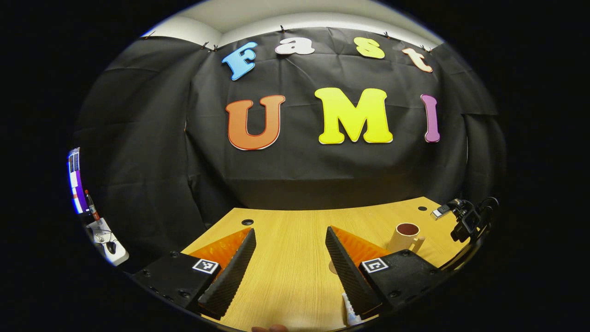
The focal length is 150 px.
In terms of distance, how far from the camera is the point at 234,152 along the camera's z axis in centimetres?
65.1

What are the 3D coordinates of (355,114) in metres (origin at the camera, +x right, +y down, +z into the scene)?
(0.251, -0.248, 0.529)

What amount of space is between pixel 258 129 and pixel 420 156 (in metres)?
0.769

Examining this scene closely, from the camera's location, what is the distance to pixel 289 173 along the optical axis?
0.614 m

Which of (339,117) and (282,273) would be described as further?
(339,117)

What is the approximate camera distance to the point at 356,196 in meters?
0.610

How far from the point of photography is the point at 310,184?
611mm

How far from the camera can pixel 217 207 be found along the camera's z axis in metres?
0.740

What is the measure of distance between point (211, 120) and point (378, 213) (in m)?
0.968

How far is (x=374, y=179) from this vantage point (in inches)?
22.36

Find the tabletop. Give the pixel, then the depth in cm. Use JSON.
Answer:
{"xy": [286, 230], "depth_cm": 46.4}

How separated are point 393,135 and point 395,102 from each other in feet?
0.609

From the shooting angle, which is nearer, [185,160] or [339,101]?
[339,101]

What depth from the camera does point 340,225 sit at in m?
0.478

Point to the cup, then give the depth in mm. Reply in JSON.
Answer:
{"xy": [405, 236], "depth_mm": 240}

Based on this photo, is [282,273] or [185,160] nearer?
[282,273]

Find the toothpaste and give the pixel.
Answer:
[348, 311]

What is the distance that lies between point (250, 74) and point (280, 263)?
3.131 feet

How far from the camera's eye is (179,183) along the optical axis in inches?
24.77

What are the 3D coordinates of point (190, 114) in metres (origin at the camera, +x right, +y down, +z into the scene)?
(-0.616, -0.358, 0.642)
